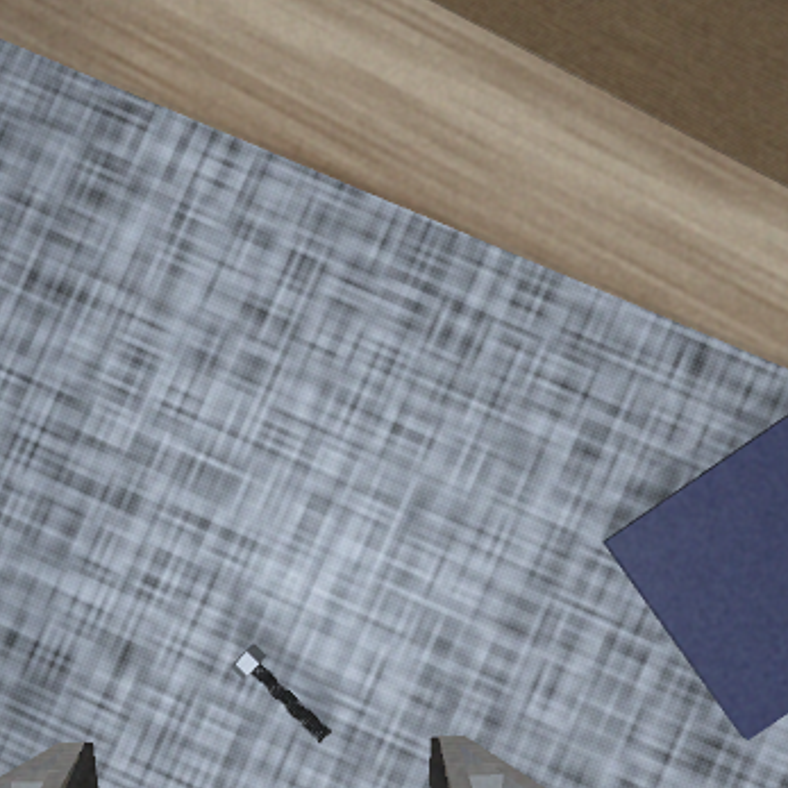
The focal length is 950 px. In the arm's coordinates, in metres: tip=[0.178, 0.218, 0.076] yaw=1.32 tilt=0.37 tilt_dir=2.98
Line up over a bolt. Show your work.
Bolt: pixel (278, 691)
Spot straight below the gripper: (305, 673)
Gap right in the image ≈ -0.007 m
Gap up in the image ≈ -0.005 m
Image right, in the arm's axes = (cos(yaw), sin(yaw)) = (cos(1.32), sin(1.32)) = (0.248, 0.969)
Image up, in the arm's axes = (-sin(yaw), cos(yaw)) = (-0.969, 0.248)
Move = gap right * image right + gap up * image up = -0.007 * (0.248, 0.969) + (-0.005) * (-0.969, 0.248) = (0.003, -0.008) m
Goal = tip + move = (0.178, 0.218) + (0.003, -0.008) = (0.181, 0.210) m
Length of the move = sqrt(0.003^2 + (-0.008)^2) = 0.009 m
Lined up before moving (within 0.02 m)? 0.009 < 0.02, so yes
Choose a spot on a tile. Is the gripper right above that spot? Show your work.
Tile: pixel (775, 573)
Spot straight below the gripper: (305, 673)
Gap right in the image ≈ 0.124 m
Gap up in the image ≈ 0.024 m
Image right, in the arm's axes = (cos(yaw), sin(yaw)) = (cos(1.32), sin(1.32)) = (0.248, 0.969)
Image up, in the arm's axes = (-sin(yaw), cos(yaw)) = (-0.969, 0.248)
Move = gap right * image right + gap up * image up = 0.124 * (0.248, 0.969) + 0.024 * (-0.969, 0.248) = (0.007, 0.126) m
Goal = tip + move = (0.178, 0.218) + (0.007, 0.126) = (0.185, 0.344) m
Length of the move = sqrt(0.007^2 + 0.126^2) = 0.126 m
Lined up (within 0.02 m)? 0.126 >= 0.02, so no
